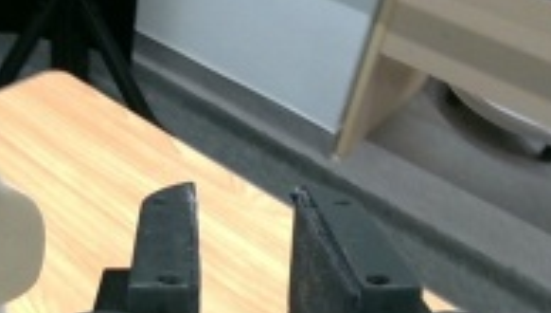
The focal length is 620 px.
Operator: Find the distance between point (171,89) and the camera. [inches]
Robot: Close to 73.5 in.
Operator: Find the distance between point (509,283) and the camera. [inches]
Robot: Close to 57.4 in.
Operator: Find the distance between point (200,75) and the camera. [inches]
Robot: Close to 71.8 in.
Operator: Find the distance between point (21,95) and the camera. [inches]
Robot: Close to 26.8 in.
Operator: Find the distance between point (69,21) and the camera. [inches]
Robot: Close to 59.0 in.
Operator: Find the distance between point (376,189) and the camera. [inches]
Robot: Close to 64.6 in.
